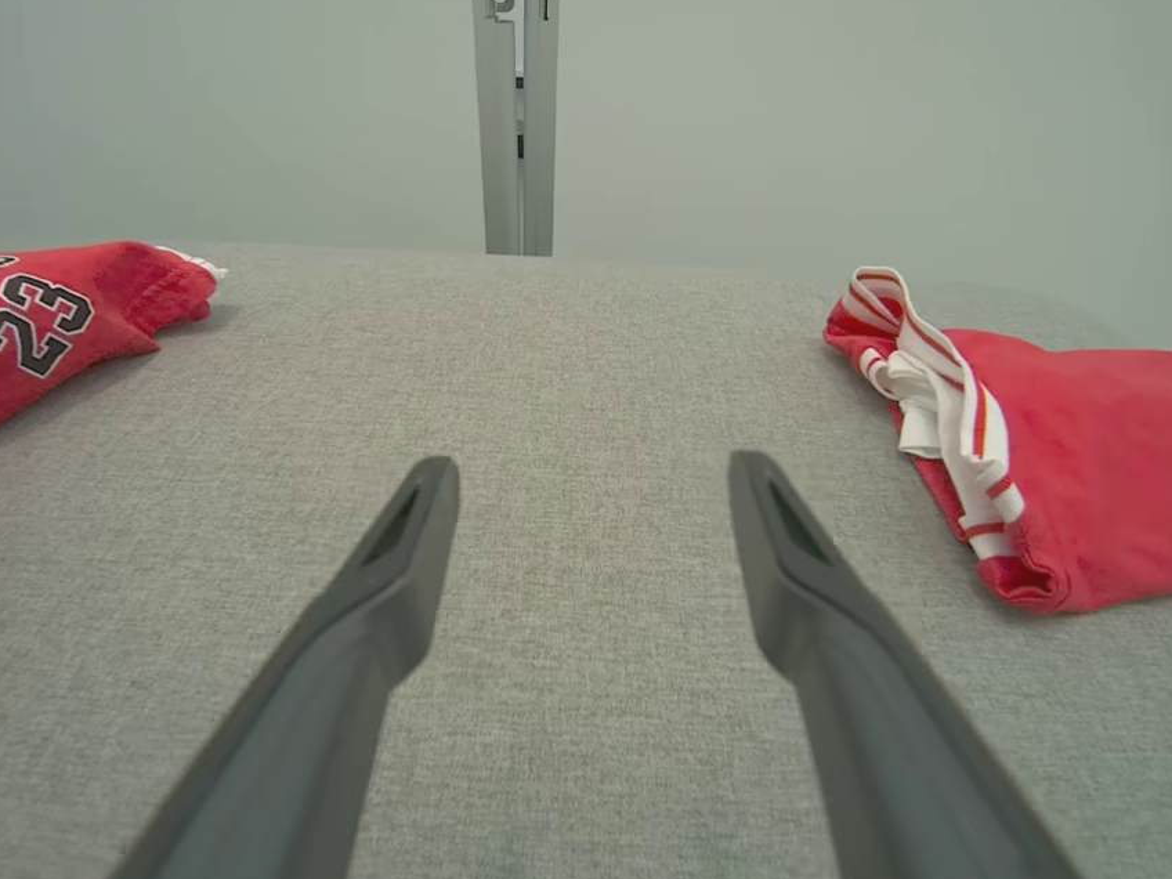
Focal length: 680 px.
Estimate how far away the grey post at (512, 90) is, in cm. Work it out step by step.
True size: about 7.3 cm
Edges: (478, 90), (554, 90)
Size in pixels = 554 - 478 = 76 px
Depth = focal length * true size / size in pixels = 680 * 7.3 / 76 = 65.3 cm
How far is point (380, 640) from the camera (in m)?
0.078
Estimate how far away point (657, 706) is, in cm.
18.7
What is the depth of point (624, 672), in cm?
19.4
